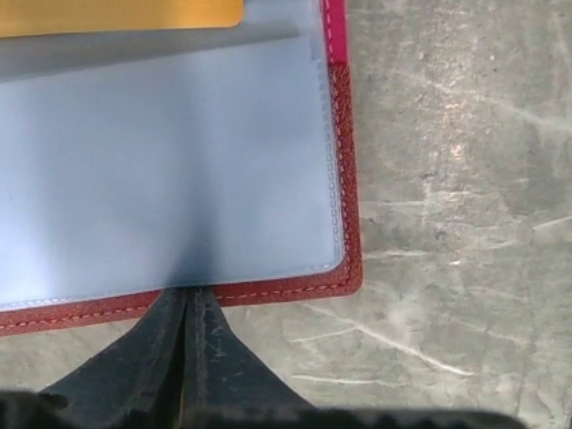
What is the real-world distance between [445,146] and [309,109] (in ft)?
0.12

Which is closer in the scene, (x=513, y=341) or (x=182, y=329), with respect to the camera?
(x=182, y=329)

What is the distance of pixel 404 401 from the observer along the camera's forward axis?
0.17m

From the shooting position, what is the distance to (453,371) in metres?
0.17

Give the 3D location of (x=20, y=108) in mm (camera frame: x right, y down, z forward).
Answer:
(-56, -23, 118)

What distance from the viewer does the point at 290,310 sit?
15.7cm

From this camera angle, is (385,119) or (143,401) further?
(385,119)

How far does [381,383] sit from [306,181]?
74 millimetres

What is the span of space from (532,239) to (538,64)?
4.4 cm

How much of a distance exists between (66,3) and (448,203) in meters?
0.10

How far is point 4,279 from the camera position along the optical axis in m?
0.13

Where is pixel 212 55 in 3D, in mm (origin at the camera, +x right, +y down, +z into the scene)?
(-15, -32, 117)

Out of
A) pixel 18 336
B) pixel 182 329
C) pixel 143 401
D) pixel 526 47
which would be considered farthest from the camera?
pixel 18 336

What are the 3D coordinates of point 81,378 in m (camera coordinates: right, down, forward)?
(-0.030, 0.024, 0.081)

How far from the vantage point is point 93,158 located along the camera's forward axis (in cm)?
12.2

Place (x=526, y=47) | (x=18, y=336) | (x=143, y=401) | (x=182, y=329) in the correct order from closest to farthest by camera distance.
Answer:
(x=143, y=401) → (x=182, y=329) → (x=526, y=47) → (x=18, y=336)

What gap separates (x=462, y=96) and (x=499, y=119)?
11mm

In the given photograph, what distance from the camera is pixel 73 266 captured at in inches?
5.15

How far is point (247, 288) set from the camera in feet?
0.47

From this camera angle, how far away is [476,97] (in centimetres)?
13.5

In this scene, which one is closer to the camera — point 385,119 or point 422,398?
point 385,119

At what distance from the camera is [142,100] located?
0.389 feet

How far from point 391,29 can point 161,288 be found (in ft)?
0.25
